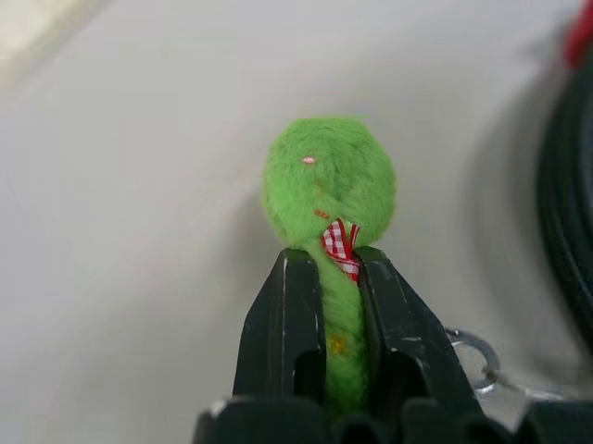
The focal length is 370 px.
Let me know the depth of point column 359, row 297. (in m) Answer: ~0.078 metres
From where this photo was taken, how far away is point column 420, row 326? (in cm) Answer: ~6.7 centimetres
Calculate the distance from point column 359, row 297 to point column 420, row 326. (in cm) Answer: ~1.5 centimetres
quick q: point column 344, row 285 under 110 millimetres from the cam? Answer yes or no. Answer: yes
